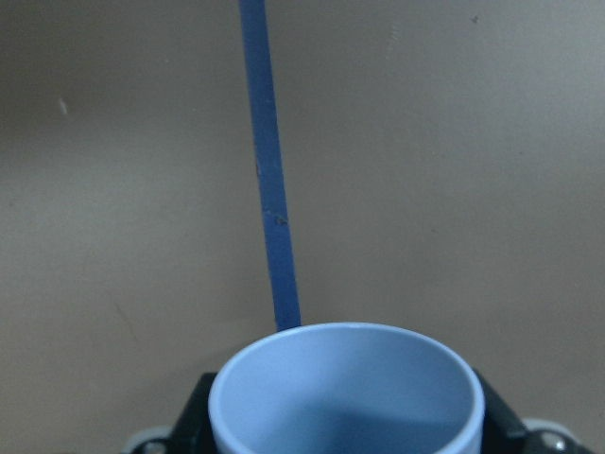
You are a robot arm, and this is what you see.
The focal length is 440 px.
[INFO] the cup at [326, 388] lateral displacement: 0.4 centimetres left
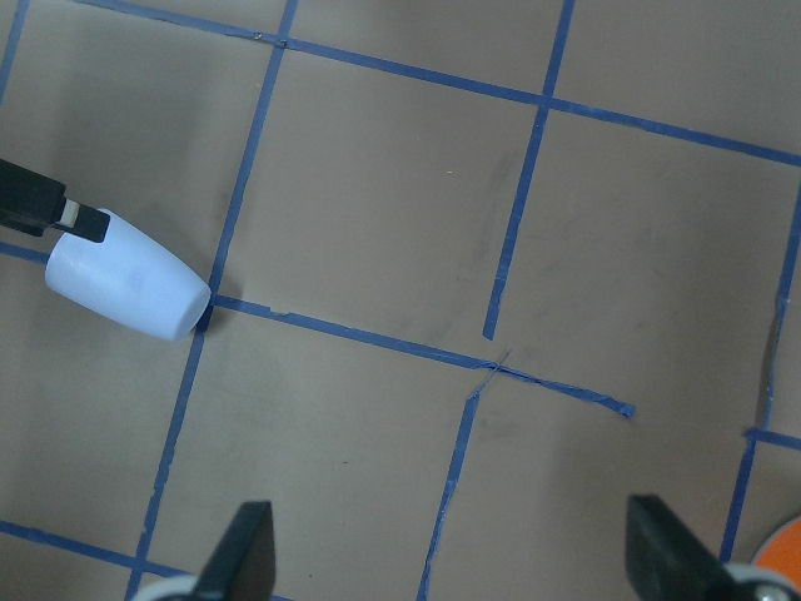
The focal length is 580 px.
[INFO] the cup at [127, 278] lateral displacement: 22.8 centimetres left
